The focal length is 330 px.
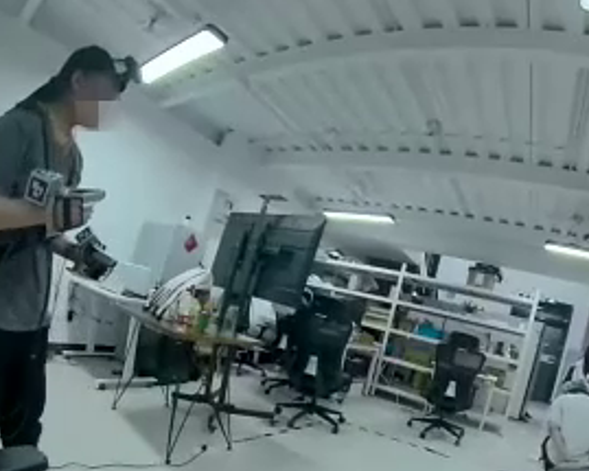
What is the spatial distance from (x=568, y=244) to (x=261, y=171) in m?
3.976

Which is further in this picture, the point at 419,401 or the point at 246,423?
the point at 419,401

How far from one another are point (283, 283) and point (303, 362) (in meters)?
0.678

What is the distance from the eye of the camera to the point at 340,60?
7.764 feet

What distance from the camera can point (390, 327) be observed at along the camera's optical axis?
167.84 inches

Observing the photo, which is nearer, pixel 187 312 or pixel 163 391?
pixel 187 312

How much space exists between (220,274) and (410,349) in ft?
9.068

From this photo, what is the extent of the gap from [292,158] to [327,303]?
2.321m

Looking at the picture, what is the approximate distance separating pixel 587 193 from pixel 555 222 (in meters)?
1.250

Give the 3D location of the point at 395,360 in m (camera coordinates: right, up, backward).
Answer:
(1.280, -1.636, -4.083)

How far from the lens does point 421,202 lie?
4509 mm

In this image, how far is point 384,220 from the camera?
4478 mm

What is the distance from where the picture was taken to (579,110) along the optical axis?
1.837 metres

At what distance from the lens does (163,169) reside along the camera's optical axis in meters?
3.909

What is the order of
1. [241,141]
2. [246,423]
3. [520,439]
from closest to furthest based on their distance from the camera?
[246,423] → [520,439] → [241,141]

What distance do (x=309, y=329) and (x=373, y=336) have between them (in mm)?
2148

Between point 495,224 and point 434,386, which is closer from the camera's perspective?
point 434,386

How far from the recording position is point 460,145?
9.749 ft

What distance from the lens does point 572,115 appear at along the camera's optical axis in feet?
6.276

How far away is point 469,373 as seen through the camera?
8.481 ft

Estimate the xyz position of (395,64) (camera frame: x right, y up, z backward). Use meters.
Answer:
(0.638, 1.300, -2.445)

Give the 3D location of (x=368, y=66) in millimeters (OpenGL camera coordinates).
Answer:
(477, 1317, -2591)

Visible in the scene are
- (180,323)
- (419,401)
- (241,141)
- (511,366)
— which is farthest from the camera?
(241,141)
